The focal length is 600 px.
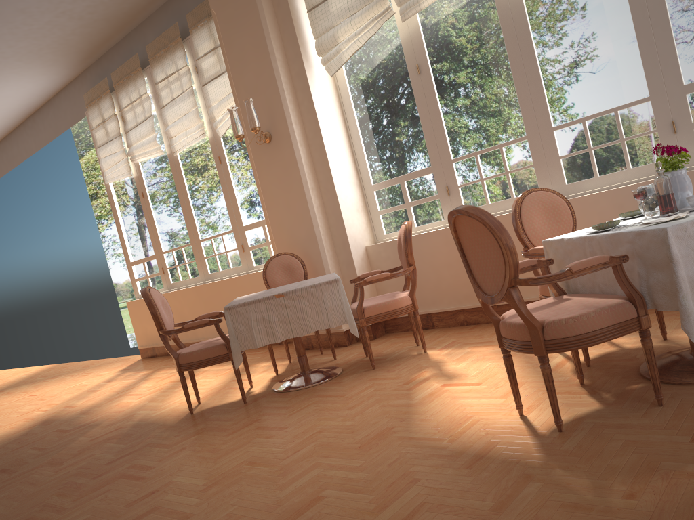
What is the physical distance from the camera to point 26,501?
3.12m

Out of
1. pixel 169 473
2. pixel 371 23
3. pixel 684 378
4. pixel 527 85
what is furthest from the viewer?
pixel 371 23

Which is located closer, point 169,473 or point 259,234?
point 169,473

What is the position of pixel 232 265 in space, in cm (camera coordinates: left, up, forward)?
(130, 3, 682)

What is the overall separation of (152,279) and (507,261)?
21.6 ft

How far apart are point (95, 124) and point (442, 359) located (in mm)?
6240

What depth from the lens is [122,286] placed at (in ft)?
46.1

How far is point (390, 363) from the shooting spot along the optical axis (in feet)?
13.7

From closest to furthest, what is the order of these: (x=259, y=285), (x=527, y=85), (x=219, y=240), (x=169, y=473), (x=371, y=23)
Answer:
1. (x=169, y=473)
2. (x=527, y=85)
3. (x=371, y=23)
4. (x=259, y=285)
5. (x=219, y=240)

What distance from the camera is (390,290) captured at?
5232 mm

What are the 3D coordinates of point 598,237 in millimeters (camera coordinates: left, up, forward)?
(-1029, 120, 2456)

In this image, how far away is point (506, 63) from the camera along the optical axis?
4342 millimetres

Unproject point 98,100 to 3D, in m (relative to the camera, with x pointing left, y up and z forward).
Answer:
(3.25, 2.18, 7.85)

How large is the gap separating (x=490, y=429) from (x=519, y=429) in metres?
0.13

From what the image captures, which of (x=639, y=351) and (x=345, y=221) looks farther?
(x=345, y=221)

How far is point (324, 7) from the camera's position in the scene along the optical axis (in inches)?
197

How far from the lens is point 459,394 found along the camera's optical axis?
10.1ft

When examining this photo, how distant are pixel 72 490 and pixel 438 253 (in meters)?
3.05

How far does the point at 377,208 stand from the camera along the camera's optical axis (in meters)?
5.33

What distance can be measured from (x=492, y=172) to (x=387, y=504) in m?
3.11

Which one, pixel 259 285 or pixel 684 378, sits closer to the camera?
pixel 684 378

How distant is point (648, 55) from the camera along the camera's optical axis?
3.75 meters

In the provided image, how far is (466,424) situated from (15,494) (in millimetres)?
2487
